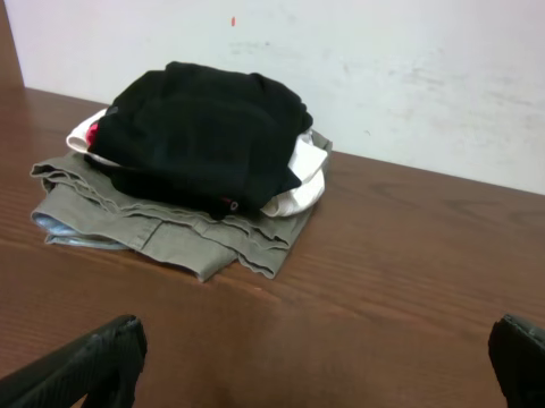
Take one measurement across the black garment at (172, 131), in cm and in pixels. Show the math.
True size ≈ 18.1 cm
Opposite edges: (99, 120), (292, 149)
Apparent size = √((292 - 99)² + (149 - 120)²) = 195 px
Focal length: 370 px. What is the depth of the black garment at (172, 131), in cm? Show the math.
Distance = focal length × true size / apparent size = 370 × 18.1 / 195 = 34.3 cm
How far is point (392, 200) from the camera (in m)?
0.51
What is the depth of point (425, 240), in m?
0.44
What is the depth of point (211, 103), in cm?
37.3
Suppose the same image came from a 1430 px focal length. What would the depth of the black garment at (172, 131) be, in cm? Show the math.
Distance = focal length × true size / apparent size = 1430 × 18.1 / 195 = 132.7 cm
